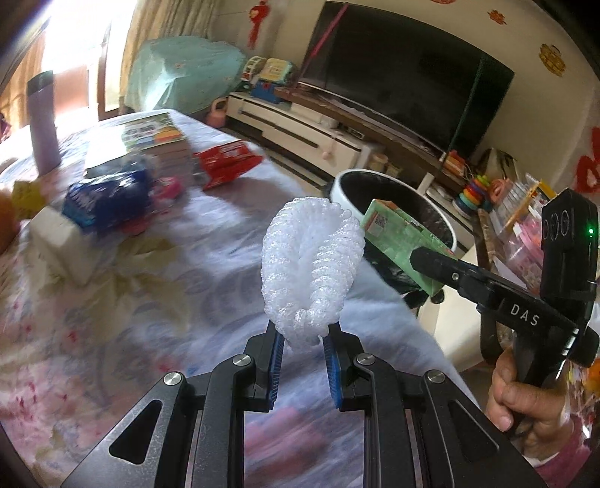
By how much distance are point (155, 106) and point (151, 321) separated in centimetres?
176.9

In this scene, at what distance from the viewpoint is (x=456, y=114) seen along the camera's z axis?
81.9 cm

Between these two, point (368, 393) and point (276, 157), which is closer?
point (368, 393)

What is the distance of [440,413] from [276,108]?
152.1 cm

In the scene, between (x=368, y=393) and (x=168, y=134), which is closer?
(x=368, y=393)

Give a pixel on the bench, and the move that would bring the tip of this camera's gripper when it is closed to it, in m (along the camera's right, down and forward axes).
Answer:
[113,300], offset (-0.150, 0.000, 0.008)

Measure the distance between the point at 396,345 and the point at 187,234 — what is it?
212 millimetres

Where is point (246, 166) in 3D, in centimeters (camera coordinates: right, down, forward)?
(-6.8, -11.1, 26.9)

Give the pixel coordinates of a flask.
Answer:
(43, 120)

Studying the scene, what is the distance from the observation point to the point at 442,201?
946 mm

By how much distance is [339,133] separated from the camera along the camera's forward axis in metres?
1.123

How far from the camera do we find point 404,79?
0.870 metres

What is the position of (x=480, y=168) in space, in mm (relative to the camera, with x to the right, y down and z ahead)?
(978, -479, 922)

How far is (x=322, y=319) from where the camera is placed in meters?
0.086

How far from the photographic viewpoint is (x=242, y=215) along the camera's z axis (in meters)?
0.236

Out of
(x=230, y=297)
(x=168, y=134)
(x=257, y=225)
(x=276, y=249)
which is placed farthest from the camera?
(x=168, y=134)

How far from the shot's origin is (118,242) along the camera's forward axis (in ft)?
0.560

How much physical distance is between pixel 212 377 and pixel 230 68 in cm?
189.1

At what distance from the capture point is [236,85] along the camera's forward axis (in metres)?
1.358

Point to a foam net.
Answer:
(311, 270)
